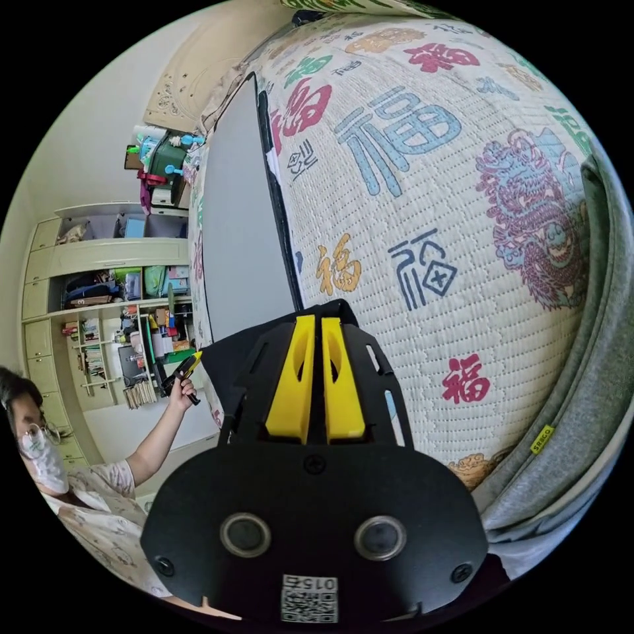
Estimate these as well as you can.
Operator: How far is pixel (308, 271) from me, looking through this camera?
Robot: 383 millimeters.
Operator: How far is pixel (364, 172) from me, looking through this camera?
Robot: 256 millimeters.
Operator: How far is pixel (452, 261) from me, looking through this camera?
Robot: 202 millimeters.
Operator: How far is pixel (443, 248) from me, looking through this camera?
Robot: 206 millimeters.
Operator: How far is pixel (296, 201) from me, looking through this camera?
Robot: 374 millimeters.
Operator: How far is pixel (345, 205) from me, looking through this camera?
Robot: 296 millimeters.
